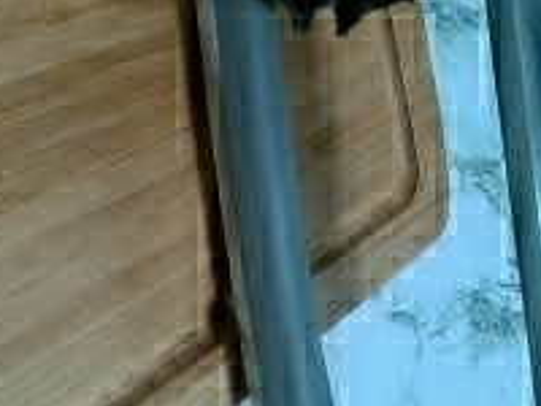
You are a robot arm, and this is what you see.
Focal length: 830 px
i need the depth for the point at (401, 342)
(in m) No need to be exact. 0.27 m
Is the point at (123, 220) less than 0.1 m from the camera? No
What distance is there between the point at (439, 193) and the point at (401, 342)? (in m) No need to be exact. 0.05 m
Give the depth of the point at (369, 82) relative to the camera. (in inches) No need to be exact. 9 in
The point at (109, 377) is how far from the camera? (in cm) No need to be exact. 17 cm
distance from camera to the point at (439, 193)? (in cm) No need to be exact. 25 cm
